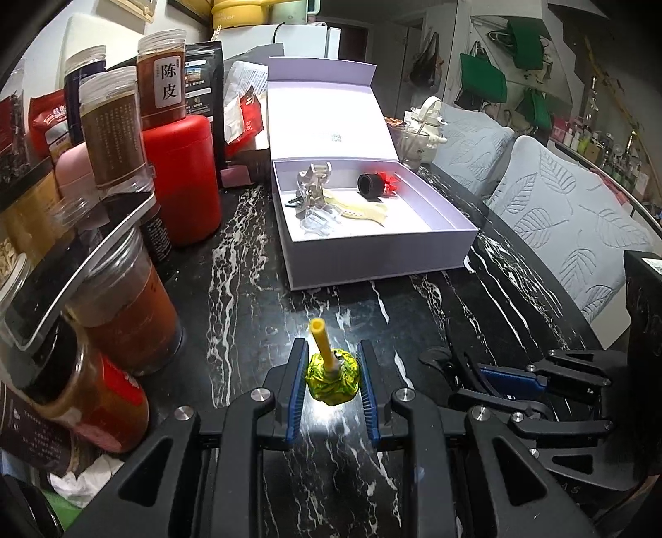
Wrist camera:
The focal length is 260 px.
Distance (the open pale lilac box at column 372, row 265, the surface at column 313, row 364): 16.4 cm.
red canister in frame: 1.
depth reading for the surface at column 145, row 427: 12.7 cm.
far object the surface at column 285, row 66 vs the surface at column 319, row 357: The surface at column 285, row 66.
